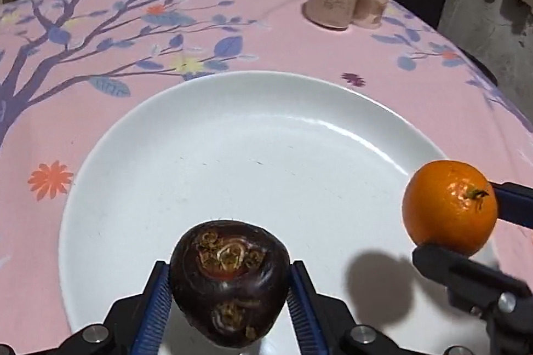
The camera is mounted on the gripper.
The width across the dark fruit at pixel [228, 270] works out to 4.0 centimetres.
The direct distance between the dark fruit at pixel [228, 270] and the white oval plate at pixel [304, 159] works out to 14.3 centimetres.
